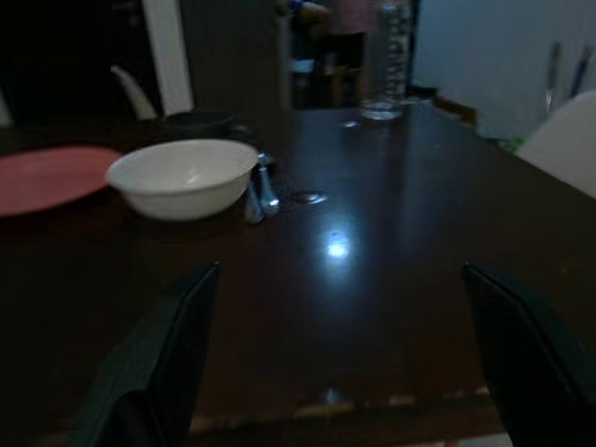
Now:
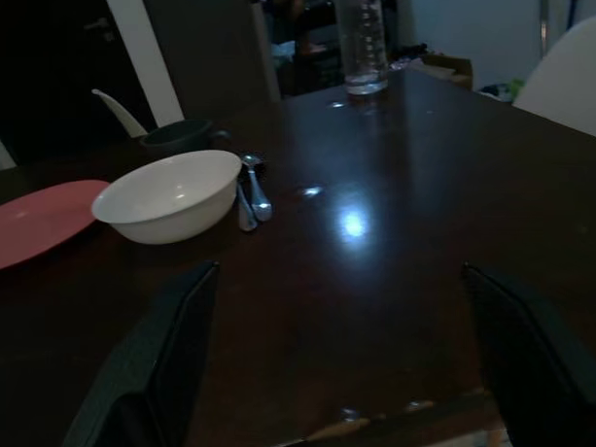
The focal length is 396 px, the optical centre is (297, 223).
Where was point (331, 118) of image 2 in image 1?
[342, 135]
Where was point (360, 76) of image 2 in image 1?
[375, 102]
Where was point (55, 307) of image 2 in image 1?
[55, 260]
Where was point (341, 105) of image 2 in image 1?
[354, 125]
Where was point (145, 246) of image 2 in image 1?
[150, 219]
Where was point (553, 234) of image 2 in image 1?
[538, 271]
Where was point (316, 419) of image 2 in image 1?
[303, 395]
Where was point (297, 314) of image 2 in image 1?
[293, 302]
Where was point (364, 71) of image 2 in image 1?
[380, 98]
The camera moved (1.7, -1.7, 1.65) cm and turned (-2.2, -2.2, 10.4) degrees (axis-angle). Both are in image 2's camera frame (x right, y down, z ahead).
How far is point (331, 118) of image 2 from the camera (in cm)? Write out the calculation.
Same point in image 1: (342, 135)
Lens distortion: small
Without the rotation = (342, 135) rotated by (2.2, 2.2, -10.4) degrees = (340, 110)
Shift in x = 340 - 331 = 9 px, too small to triangulate
Estimated depth ≈ 64.2 cm
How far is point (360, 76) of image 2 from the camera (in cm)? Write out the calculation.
Same point in image 1: (375, 102)
Lens distortion: small
Without the rotation = (375, 102) rotated by (2.2, 2.2, -10.4) degrees = (367, 70)
Shift in x = 367 - 360 = 7 px, too small to triangulate
Estimated depth ≈ 70.4 cm
